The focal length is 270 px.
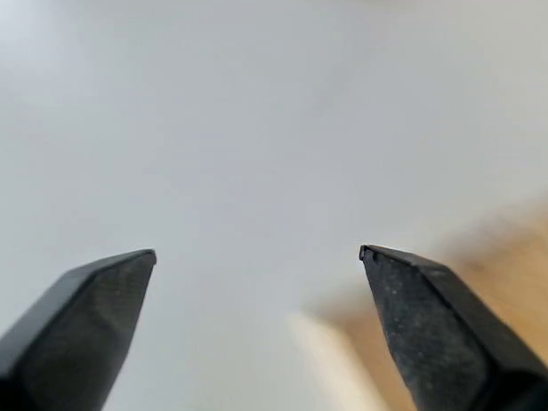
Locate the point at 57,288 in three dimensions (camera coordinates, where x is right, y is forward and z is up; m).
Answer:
(-0.052, 0.062, -0.020)

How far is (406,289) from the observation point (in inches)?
2.93

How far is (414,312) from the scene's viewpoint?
7.0 centimetres

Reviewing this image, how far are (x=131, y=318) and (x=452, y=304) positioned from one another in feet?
0.288

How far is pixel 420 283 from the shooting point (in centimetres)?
6.8

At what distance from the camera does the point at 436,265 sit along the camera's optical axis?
71 millimetres

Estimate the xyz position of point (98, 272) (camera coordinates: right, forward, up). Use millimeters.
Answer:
(-46, 68, -18)

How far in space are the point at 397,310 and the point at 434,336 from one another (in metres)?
0.015

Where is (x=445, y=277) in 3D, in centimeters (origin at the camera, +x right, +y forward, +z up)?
(4.2, 6.7, -1.8)

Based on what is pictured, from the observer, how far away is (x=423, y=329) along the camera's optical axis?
6.6 cm

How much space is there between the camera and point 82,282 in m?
0.064

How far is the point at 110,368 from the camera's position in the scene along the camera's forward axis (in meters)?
0.068

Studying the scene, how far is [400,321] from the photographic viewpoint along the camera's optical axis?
0.075 m

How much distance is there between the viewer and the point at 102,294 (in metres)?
0.068
